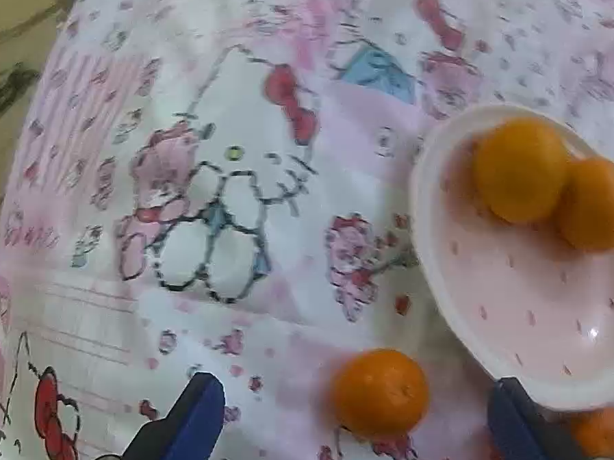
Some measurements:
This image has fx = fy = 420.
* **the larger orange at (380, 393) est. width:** 0.042 m
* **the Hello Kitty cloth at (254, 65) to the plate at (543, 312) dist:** 0.220 m
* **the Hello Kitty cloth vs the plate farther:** the plate
